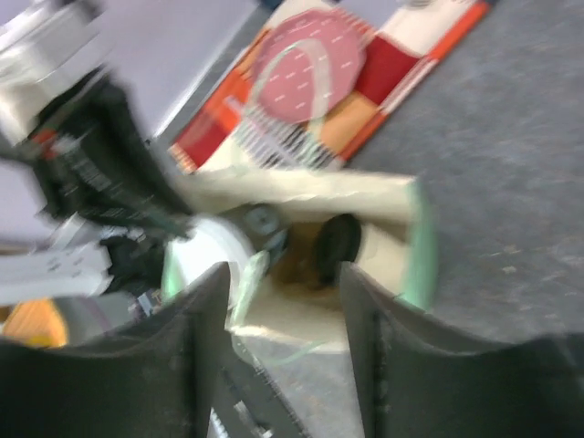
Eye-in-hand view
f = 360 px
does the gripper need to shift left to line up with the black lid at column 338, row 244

No

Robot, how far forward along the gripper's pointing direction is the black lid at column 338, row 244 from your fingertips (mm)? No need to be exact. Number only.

153

